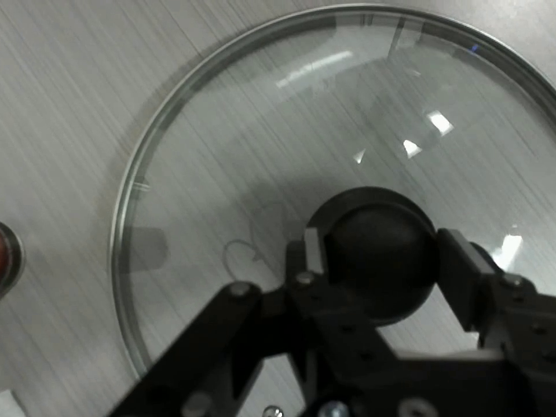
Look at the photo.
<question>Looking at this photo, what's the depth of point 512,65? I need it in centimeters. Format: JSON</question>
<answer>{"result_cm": 21.2}</answer>
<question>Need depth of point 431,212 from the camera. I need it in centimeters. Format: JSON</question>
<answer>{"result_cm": 21.3}</answer>
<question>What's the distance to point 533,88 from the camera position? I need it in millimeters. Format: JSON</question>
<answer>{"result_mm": 210}</answer>
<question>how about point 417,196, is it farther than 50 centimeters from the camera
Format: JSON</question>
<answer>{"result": false}</answer>
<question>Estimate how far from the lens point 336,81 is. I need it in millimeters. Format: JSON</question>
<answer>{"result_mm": 220}</answer>
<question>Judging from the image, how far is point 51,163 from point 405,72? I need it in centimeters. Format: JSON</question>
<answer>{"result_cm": 19.0}</answer>
